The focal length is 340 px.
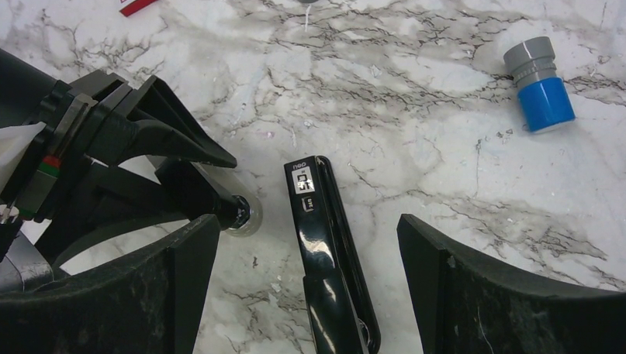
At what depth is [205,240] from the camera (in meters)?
0.133

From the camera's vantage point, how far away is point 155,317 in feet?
0.307

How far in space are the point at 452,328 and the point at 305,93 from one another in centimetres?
22.9

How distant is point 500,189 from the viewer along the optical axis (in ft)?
0.784

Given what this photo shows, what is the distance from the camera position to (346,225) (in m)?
0.254

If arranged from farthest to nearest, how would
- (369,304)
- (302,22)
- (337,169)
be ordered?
(302,22) → (337,169) → (369,304)

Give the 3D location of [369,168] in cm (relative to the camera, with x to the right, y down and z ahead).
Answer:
(4.4, -0.7, 26.3)

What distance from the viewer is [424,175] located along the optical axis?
0.253m

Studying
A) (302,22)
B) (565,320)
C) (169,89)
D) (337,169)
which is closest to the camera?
(565,320)

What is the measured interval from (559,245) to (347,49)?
0.217 m

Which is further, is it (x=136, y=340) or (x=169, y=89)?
(x=169, y=89)

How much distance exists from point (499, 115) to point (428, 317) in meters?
0.194

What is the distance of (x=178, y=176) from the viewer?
234 millimetres

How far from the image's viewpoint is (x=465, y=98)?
25.4 centimetres

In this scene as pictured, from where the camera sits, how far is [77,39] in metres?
0.351

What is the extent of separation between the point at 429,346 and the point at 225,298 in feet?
0.671

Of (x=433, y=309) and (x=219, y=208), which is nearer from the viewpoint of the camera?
(x=433, y=309)

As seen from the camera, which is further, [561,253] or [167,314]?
[561,253]

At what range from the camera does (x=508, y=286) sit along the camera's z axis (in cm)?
6.8

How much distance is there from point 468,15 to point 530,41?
6.0 centimetres

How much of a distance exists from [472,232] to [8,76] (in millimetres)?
279

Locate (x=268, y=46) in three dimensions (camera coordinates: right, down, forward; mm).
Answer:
(-39, -116, 299)

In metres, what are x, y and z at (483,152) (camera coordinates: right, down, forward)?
(0.126, -0.018, 0.245)
